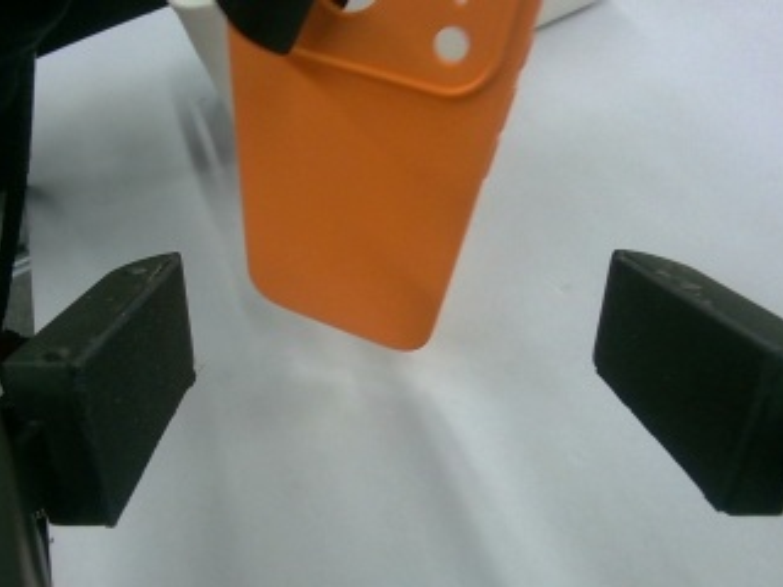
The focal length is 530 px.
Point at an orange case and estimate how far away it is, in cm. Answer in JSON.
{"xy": [370, 118], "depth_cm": 13.6}
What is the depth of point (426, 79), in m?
0.125
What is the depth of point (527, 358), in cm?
22.5
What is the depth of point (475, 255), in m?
0.260
